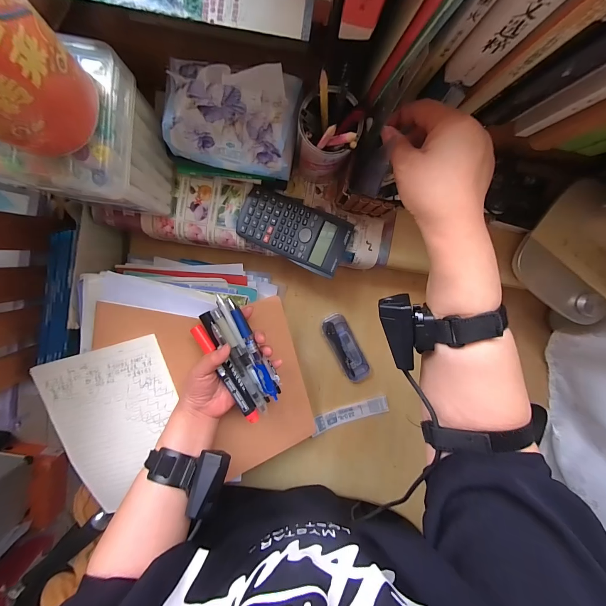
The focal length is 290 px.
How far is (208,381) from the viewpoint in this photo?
14.53 inches

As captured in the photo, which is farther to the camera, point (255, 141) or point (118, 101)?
point (255, 141)

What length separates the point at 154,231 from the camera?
41.4 centimetres

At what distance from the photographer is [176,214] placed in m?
0.406

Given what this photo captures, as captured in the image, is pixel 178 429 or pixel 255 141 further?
pixel 178 429

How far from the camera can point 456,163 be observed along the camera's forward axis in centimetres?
22.1

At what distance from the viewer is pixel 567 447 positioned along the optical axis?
0.522 meters

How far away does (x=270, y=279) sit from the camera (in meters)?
0.508

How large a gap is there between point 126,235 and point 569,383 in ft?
2.691

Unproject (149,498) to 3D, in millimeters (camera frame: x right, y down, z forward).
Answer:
(-175, 223, 334)

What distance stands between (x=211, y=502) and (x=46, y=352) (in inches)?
12.43

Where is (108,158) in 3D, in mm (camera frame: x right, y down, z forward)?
(-172, -127, 258)

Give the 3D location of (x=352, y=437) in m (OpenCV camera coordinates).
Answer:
(0.096, 0.259, 0.566)

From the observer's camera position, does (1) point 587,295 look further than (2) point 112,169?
Yes

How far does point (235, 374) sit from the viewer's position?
38.7cm

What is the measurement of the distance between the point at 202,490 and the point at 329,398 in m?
0.272

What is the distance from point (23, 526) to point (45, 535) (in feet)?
0.454

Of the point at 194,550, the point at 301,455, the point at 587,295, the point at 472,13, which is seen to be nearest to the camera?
the point at 472,13

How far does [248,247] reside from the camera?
42.9 centimetres

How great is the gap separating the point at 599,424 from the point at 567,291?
0.786ft

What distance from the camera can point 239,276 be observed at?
18.67 inches

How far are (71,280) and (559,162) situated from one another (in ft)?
2.236

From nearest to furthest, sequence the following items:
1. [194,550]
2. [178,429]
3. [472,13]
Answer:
[472,13] < [194,550] < [178,429]
